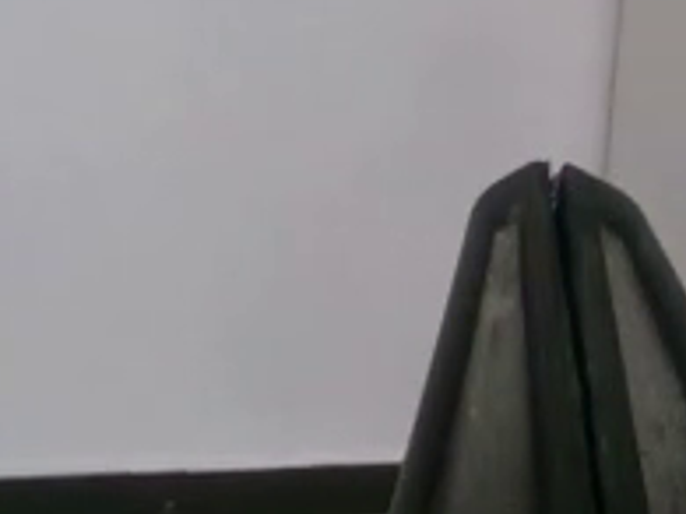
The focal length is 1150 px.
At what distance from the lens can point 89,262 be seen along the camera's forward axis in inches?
38.84

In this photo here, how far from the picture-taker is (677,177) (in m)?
0.652

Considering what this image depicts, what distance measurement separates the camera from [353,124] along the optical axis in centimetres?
89.9

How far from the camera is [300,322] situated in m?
1.027

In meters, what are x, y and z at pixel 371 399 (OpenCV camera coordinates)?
(0.025, 0.134, 1.089)

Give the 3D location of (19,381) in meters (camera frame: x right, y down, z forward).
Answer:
(-0.292, 0.113, 1.072)

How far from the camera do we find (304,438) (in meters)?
1.124

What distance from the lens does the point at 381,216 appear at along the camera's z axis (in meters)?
0.953

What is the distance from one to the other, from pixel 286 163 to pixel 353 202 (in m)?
0.065

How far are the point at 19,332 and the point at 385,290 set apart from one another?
321mm

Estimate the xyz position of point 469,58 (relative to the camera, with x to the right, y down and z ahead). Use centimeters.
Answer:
(9.4, -14.9, 86.2)

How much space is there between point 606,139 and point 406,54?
0.573 ft

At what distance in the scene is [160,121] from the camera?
2.952 ft

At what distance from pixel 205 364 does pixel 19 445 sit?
0.208m

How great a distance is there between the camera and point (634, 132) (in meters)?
0.779

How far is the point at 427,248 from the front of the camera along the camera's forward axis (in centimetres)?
97.2
